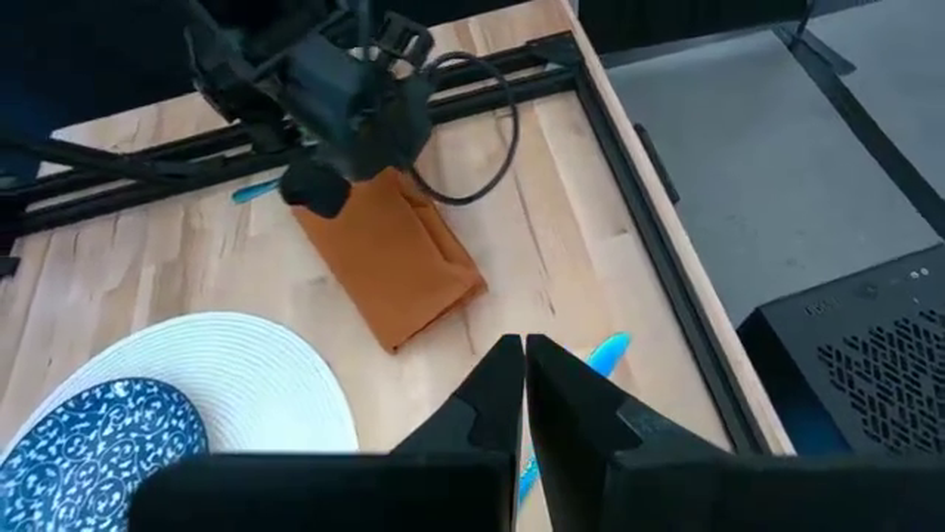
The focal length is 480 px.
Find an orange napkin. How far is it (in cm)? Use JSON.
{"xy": [402, 265], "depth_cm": 48.8}
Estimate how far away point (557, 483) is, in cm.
7.9
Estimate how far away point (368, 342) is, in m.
0.459
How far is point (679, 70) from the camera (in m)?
1.535
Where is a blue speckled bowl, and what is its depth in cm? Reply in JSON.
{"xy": [126, 427], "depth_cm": 44.4}
